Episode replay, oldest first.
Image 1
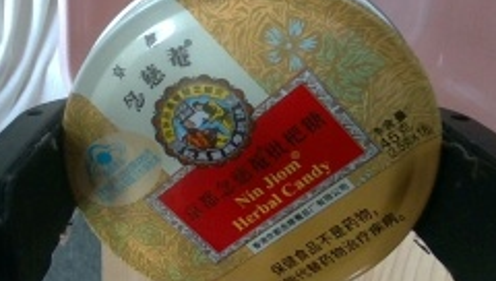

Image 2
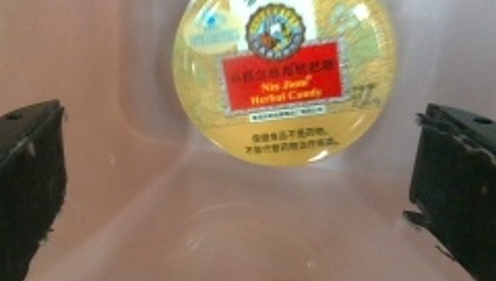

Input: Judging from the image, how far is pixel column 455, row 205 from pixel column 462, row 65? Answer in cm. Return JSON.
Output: {"estimate_cm": 9.4}
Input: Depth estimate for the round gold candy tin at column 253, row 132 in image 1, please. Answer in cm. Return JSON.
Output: {"estimate_cm": 8.1}
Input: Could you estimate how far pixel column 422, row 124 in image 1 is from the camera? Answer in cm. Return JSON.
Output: {"estimate_cm": 8.2}
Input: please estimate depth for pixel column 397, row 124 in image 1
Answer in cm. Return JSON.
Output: {"estimate_cm": 8.2}
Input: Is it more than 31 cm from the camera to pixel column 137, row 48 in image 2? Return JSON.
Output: {"estimate": false}
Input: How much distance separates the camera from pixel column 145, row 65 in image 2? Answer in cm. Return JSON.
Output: {"estimate_cm": 17.4}
